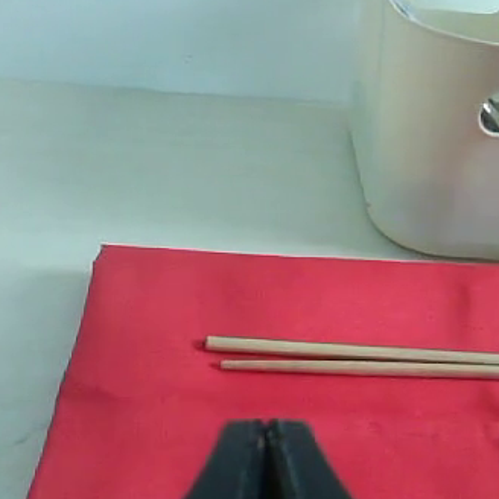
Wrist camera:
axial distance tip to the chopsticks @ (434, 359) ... 24.3 cm.
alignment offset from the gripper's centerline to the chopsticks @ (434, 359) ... 8.5 cm to the right; 10.3 cm down.
